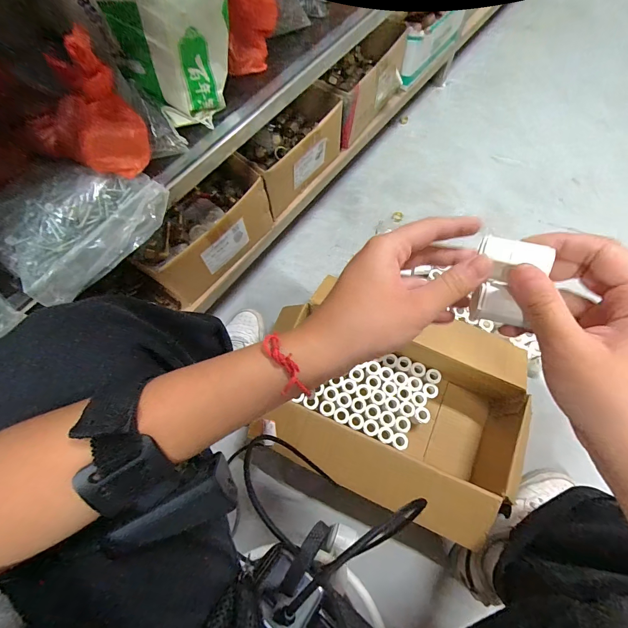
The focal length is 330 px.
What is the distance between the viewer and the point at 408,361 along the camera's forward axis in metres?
0.599

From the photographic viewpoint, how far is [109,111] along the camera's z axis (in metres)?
0.332

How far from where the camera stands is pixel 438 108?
874mm

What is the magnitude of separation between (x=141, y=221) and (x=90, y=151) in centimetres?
7.6

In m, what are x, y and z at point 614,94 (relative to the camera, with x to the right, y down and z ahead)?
(0.829, -0.607, 0.905)

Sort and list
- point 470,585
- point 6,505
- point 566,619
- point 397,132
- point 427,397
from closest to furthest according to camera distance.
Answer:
point 6,505, point 566,619, point 470,585, point 427,397, point 397,132

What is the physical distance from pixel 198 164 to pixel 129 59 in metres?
0.114

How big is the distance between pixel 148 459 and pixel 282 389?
7.2 cm

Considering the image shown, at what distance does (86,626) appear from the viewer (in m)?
0.200

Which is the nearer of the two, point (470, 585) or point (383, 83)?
point (470, 585)

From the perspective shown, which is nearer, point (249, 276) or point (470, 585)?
point (470, 585)

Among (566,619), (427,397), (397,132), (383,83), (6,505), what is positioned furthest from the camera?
(397,132)

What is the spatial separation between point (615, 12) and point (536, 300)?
1.432 meters

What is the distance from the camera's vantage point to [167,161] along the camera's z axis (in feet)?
1.257

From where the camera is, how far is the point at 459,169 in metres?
0.838

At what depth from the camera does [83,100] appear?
0.315 metres

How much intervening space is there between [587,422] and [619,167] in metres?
1.006

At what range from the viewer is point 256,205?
0.539m

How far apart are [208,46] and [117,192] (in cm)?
18.7

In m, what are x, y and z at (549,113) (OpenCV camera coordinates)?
(0.641, -0.546, 0.892)

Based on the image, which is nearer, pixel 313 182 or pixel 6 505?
pixel 6 505

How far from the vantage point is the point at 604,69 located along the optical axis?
93.1 centimetres

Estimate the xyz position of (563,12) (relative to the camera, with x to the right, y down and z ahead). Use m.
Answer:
(0.743, -0.897, 0.977)
